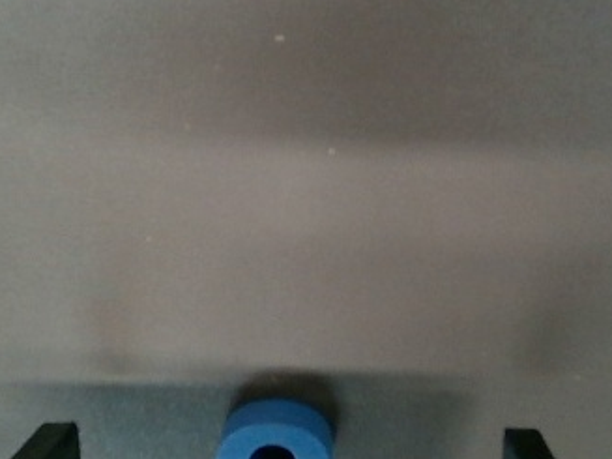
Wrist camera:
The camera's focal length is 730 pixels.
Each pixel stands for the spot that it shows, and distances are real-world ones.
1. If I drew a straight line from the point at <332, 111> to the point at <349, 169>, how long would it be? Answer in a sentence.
Going straight from the point at <332, 111> to the point at <349, 169> covers 1.2 cm.
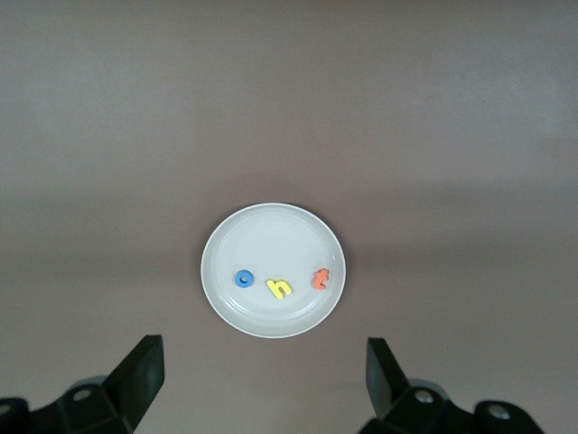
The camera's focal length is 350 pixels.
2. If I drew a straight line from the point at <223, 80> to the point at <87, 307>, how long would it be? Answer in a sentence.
Going straight from the point at <223, 80> to the point at <87, 307> covers 38.4 cm.
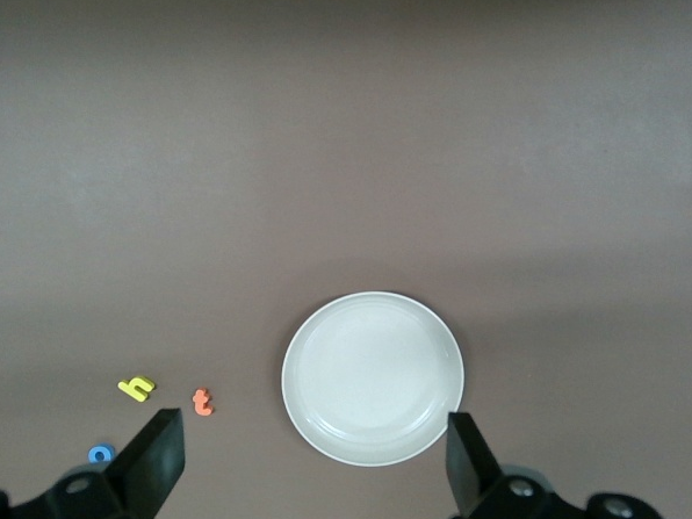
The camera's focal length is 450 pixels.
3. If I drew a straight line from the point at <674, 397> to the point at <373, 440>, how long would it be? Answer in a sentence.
Going straight from the point at <674, 397> to the point at <373, 440> covers 35.5 cm.
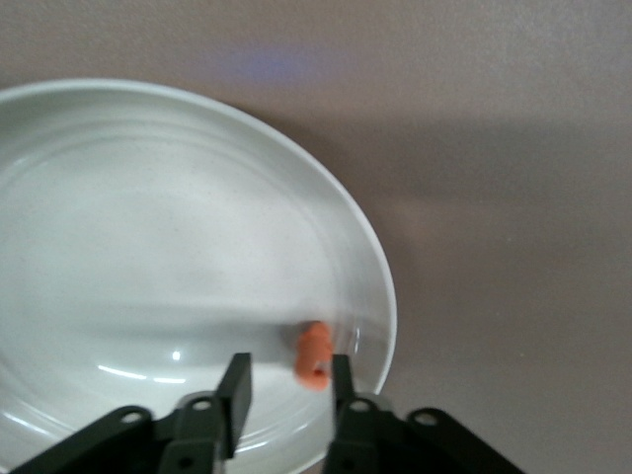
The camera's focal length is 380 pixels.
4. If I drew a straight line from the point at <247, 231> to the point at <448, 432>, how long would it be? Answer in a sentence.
Going straight from the point at <247, 231> to the point at <448, 432> covers 10.1 cm.
